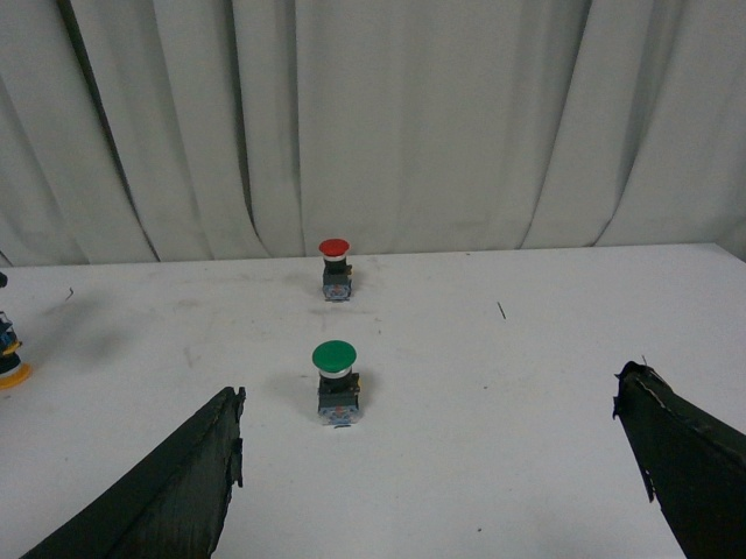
How wide does the hand have to open to take the green button at (335, 355)? No need to be exact.
4 centimetres
Of the red button at (332, 247) and the green button at (335, 355), which has the smaller depth?
the green button
